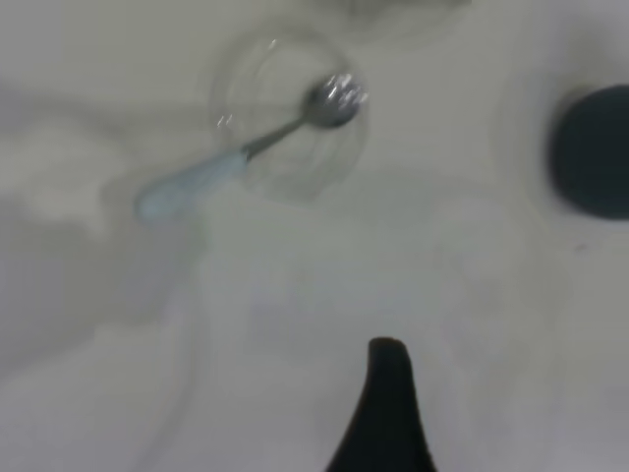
**Question:** What distance separates the blue spoon located at (241, 156) from the camera? [cm] Return JSON.
**Answer:** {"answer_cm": 32.2}

**Question:** What distance separates the surface at (149, 346) from the camera? [cm] Return JSON.
**Answer:** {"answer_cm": 30.8}

**Question:** What distance separates the surface at (217, 171) from the camera? [cm] Return JSON.
**Answer:** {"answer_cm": 31.7}

